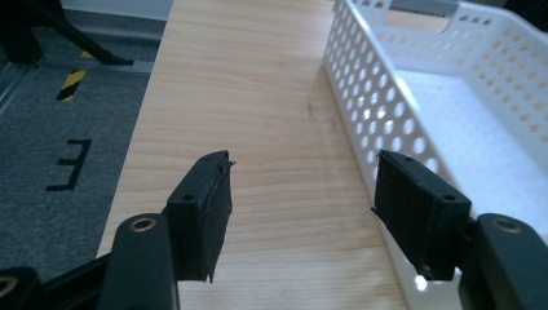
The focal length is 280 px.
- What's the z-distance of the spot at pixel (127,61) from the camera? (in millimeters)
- Approximately 1090mm
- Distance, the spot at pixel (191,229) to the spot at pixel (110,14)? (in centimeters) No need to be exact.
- Approximately 150cm
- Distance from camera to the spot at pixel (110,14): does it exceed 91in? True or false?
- False
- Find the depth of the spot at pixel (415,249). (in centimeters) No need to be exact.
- Approximately 8cm
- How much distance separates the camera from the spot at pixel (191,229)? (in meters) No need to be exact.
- Approximately 0.07m
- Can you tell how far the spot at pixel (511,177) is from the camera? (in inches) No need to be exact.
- Approximately 10in
